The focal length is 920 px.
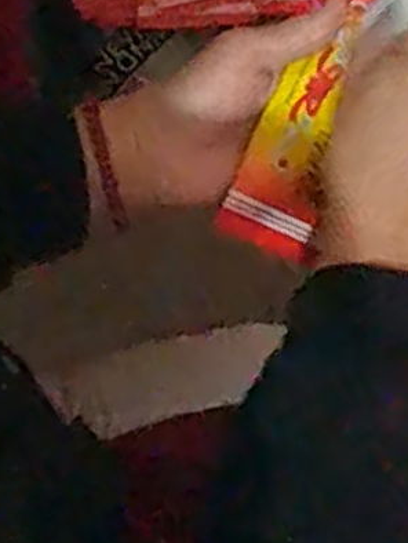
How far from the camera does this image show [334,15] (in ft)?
1.253

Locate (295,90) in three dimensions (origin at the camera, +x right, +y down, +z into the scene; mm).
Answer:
(40, -80, 399)

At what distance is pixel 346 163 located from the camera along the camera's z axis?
1.199 feet

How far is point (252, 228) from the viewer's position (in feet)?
1.337

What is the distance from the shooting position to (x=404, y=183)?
1.172ft

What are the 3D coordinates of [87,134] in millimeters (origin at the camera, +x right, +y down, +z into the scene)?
(-51, -60, 398)

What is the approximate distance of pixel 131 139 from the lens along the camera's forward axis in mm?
399

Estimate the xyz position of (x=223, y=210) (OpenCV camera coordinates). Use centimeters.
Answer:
(0.9, -2.7, 40.3)

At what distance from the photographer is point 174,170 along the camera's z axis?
1.335 feet

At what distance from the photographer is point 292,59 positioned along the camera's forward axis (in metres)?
0.393

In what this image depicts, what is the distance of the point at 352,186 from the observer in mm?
365

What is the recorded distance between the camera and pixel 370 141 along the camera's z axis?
0.359 m
